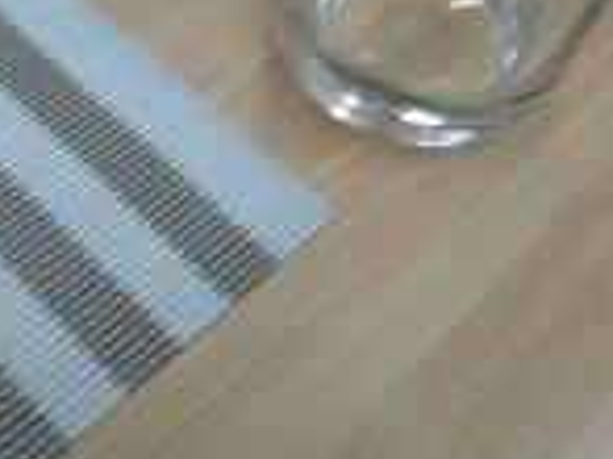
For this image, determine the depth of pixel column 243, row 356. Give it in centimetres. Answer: ~14.4 cm
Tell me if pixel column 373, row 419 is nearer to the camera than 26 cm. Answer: yes
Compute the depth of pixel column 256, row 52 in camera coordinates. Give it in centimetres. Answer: ~17.9 cm
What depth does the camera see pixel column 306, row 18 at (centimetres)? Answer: ~16.2 cm
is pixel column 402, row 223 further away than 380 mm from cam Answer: no
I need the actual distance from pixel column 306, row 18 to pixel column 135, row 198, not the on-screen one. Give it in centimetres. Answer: ~4.4 cm
